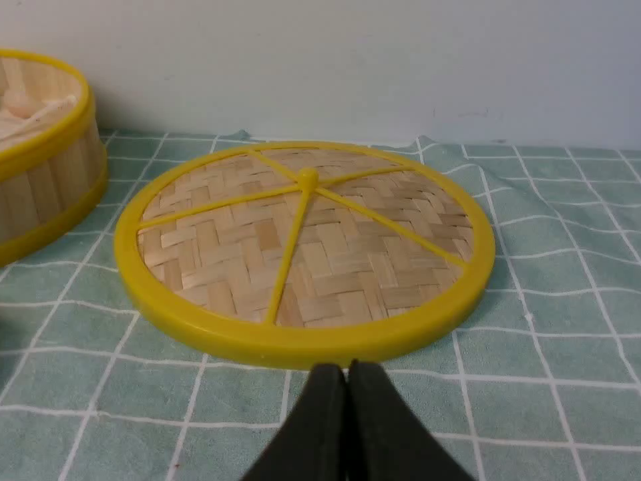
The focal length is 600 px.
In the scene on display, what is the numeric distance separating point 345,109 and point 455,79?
100mm

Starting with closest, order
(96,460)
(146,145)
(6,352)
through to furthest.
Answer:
1. (96,460)
2. (6,352)
3. (146,145)

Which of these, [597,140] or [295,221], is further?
[597,140]

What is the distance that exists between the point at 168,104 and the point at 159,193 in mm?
148

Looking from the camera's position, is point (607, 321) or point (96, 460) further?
point (607, 321)

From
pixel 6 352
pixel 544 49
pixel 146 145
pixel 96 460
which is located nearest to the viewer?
pixel 96 460

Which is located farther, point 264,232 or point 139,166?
point 139,166

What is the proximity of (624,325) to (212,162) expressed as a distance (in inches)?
12.58

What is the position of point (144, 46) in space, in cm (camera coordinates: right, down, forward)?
(-15.4, -16.9, 53.6)

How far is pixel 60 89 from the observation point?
1.729 feet

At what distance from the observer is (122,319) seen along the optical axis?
0.359 metres

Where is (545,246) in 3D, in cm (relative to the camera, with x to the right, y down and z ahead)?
(15.5, 0.4, 41.7)

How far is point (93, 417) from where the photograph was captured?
29.8 centimetres

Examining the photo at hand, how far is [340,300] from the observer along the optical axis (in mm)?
343

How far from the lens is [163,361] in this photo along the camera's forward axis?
332 millimetres

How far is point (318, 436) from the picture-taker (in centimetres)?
8.6

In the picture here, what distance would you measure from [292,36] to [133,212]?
210mm

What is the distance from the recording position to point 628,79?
52.3cm

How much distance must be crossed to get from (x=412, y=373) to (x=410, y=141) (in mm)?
296

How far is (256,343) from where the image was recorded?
1.056ft

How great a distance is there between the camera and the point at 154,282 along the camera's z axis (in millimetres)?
360

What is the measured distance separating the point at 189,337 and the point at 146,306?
0.036m

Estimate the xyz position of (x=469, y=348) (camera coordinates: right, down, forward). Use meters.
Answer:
(0.084, 0.061, 0.338)
